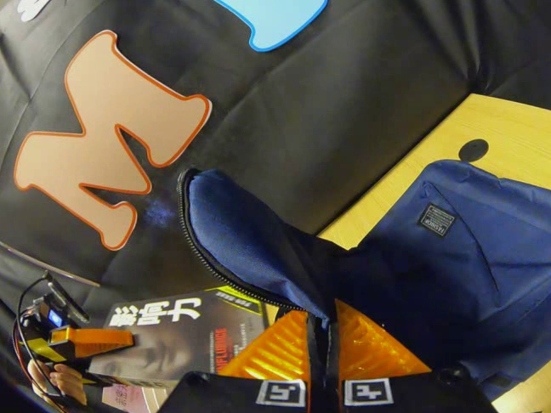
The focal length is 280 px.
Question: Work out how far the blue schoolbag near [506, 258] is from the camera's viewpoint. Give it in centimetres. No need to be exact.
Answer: Roughly 17 centimetres

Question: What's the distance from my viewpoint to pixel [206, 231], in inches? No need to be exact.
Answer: Roughly 5 inches

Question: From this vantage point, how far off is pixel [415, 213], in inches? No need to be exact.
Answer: Roughly 11 inches

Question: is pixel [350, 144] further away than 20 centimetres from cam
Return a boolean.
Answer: True

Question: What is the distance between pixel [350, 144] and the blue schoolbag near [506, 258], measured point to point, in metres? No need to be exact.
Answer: Roughly 0.34 metres

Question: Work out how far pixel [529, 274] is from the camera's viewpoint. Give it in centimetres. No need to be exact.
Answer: Roughly 15 centimetres

